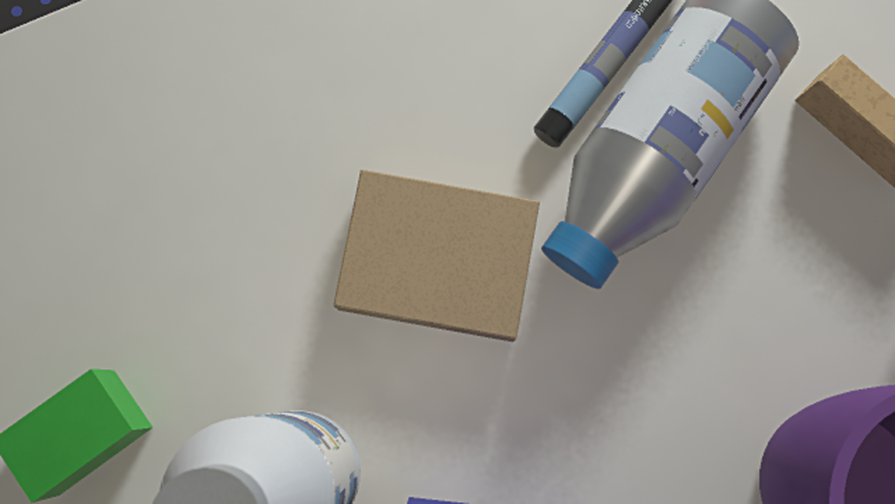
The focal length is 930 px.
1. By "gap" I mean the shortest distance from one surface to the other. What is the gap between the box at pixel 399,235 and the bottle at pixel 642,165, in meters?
0.004 m
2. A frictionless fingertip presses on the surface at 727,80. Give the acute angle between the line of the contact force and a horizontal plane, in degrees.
73°
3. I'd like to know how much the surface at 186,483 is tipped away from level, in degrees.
0°
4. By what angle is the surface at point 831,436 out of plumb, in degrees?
1°
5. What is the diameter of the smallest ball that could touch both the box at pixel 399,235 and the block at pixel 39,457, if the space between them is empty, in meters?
0.094 m
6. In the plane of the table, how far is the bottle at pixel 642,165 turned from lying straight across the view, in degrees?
54°
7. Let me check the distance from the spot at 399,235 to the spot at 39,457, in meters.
0.170 m
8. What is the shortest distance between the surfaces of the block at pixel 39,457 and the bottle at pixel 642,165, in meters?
0.183 m
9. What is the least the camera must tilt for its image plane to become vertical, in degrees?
81°
